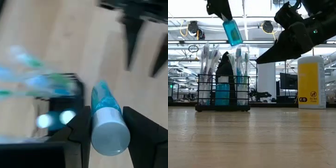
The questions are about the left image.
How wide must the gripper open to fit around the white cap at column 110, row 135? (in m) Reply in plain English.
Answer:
The breadth of the white cap at column 110, row 135 is about 0.020 metres.
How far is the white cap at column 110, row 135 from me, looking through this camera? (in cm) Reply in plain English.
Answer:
The white cap at column 110, row 135 has a depth from the camera of 8.1 centimetres.
